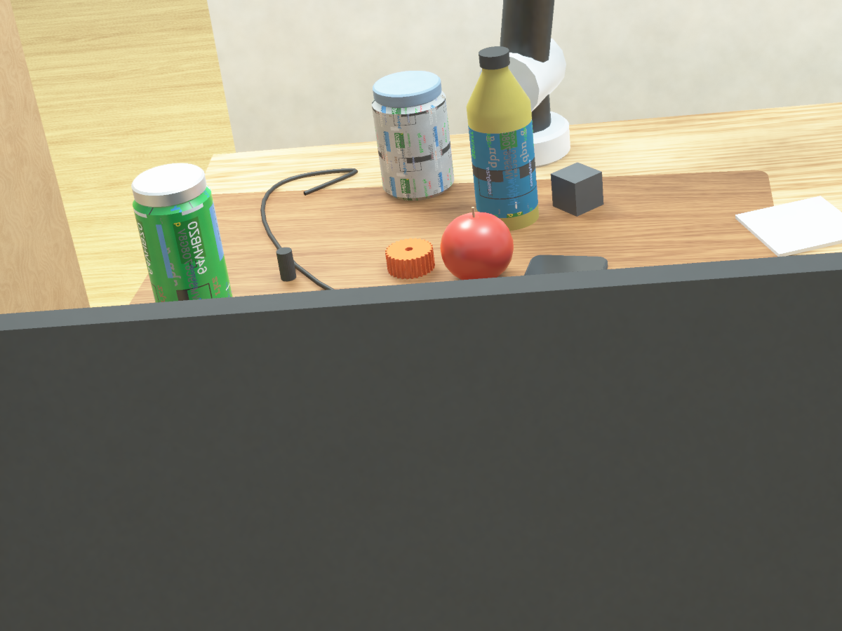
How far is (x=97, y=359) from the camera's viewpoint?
32.04 inches

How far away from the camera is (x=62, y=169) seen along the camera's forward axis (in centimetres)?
336.0

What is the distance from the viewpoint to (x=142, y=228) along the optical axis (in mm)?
1268

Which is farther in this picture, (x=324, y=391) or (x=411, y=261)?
(x=411, y=261)

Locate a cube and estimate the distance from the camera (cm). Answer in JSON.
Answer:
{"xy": [577, 188], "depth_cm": 142.9}

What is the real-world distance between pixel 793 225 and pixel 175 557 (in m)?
0.746

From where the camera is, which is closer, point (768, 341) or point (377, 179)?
point (768, 341)

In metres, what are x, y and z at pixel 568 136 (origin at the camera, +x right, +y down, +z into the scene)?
(0.166, -0.201, 1.575)

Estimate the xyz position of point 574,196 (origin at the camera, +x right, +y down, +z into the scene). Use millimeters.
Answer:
(157, -122, 1434)

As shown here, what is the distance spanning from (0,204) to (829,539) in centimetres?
103.4

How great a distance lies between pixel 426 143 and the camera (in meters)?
1.483

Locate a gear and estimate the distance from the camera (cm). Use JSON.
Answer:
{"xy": [410, 258], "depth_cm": 135.8}

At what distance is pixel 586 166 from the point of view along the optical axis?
145.8cm

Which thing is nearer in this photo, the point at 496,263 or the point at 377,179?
the point at 496,263

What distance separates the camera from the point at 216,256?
1293 millimetres

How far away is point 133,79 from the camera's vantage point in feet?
12.700

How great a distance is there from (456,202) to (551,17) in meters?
0.222

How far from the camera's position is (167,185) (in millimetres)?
1255

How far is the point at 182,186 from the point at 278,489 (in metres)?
0.470
